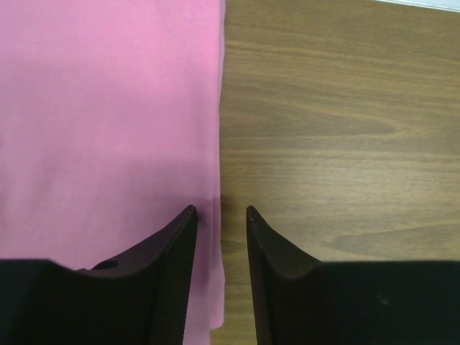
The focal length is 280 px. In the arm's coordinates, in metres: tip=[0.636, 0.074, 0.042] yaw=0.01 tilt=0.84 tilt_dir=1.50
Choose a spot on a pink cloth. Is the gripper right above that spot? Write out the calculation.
Pink cloth: pixel (111, 82)
Spot straight below the gripper: (218, 207)
Gap right in the picture ≈ -0.057 m
Gap up in the picture ≈ 0.069 m
Picture right, in the arm's axes = (cos(yaw), sin(yaw)) = (cos(0.01), sin(0.01)) = (1.000, 0.010)
Picture up, in the arm's axes = (-sin(yaw), cos(yaw)) = (-0.010, 1.000)
Move = gap right × picture right + gap up × picture up = -0.057 × (1.000, 0.010) + 0.069 × (-0.010, 1.000) = (-0.058, 0.068) m
Target = tip + move = (0.636, 0.074) + (-0.058, 0.068) = (0.578, 0.142) m
Length of the move = √((-0.058)² + 0.068²) = 0.089 m
Lined up (within 0.02 m)? 0.089 ≥ 0.02, so no
